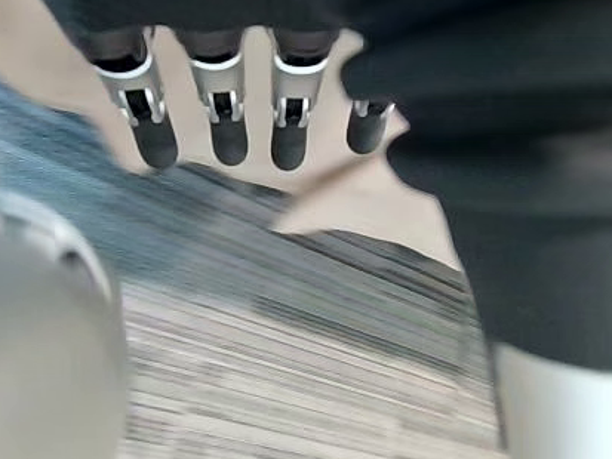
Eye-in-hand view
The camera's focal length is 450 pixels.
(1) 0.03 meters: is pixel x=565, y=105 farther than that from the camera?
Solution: Yes.
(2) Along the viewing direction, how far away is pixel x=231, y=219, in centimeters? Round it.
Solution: 63 centimeters.
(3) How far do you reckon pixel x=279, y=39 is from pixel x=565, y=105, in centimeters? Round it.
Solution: 8 centimeters.
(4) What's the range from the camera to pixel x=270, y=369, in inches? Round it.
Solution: 25 inches.
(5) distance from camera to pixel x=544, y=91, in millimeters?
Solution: 53 millimeters.
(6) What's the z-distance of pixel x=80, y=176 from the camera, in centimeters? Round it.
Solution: 53 centimeters.
